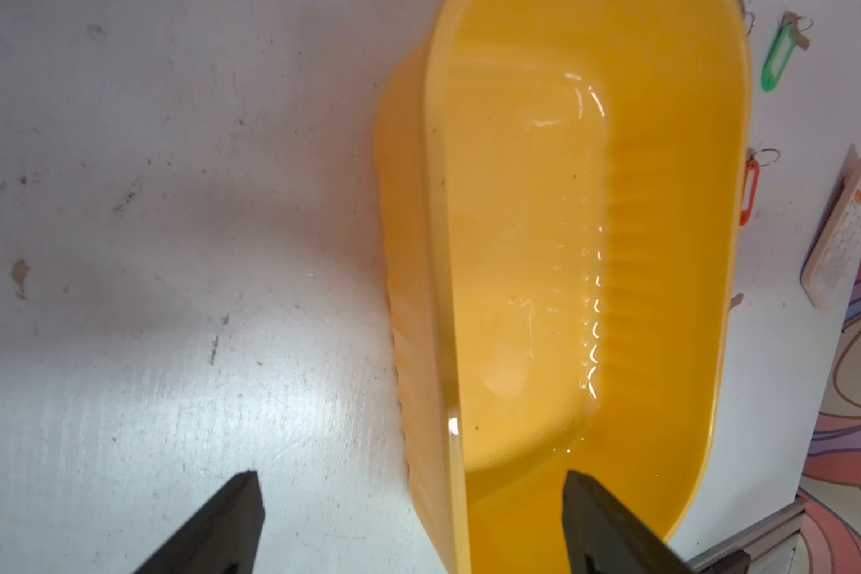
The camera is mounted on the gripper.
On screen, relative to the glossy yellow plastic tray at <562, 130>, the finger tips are lower.
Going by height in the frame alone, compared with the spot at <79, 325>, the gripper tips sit lower.
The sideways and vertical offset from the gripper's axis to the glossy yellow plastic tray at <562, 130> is 0.079 m to the right and 0.066 m up.
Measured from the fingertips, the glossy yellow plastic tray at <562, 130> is 0.177 m away.
